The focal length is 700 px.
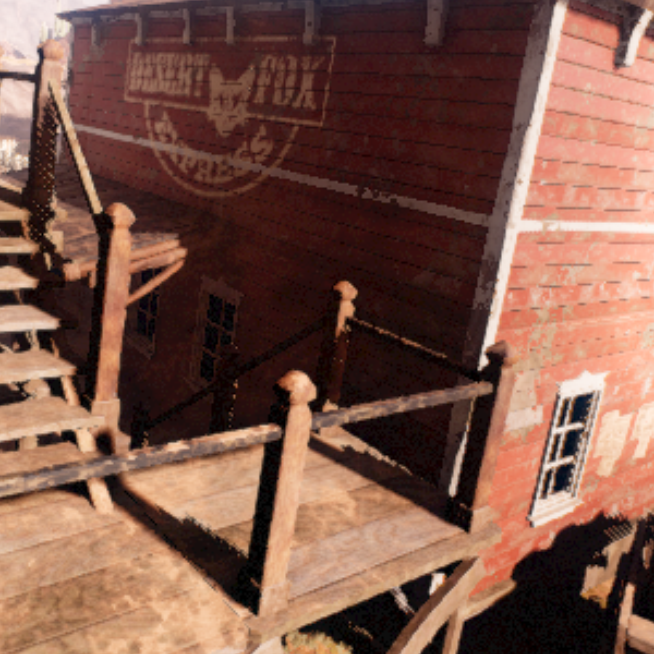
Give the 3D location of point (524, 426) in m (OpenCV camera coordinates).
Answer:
(1.94, 0.95, 7.75)

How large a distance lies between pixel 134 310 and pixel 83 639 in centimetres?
883

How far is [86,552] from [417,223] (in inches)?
184

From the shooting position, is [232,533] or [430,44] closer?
[232,533]

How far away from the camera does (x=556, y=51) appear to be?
6.15 metres

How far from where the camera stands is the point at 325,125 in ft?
25.9

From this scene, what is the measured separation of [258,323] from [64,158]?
6875mm

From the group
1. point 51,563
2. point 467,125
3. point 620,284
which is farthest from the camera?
point 620,284

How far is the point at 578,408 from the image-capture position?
8836mm

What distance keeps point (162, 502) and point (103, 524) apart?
42 cm

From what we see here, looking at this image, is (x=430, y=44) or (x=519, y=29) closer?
(x=519, y=29)

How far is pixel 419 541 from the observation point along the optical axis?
174 inches

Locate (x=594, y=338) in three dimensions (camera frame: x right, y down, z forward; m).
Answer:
(2.81, 0.06, 8.21)

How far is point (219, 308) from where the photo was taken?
16855 mm

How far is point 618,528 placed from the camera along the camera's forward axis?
10.2 metres

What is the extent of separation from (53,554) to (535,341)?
5227 millimetres

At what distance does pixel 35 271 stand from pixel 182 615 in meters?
2.40

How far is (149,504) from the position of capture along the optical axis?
13.6 feet

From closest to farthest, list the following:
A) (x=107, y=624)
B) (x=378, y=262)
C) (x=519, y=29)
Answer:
(x=107, y=624) → (x=519, y=29) → (x=378, y=262)

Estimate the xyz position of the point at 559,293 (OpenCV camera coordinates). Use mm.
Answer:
(2239, -394, 7432)

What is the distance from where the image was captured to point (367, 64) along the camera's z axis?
7375 millimetres

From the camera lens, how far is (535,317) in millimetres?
7274
